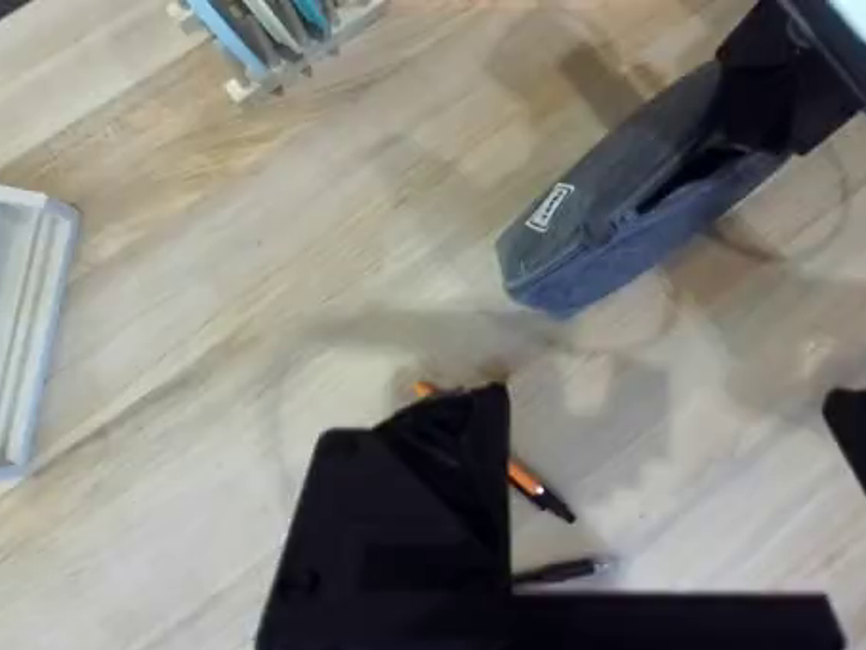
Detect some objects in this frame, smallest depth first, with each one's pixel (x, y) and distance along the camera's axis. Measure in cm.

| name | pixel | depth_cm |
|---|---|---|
| orange pen | [525, 481] | 48.4 |
| black pen | [557, 572] | 48.7 |

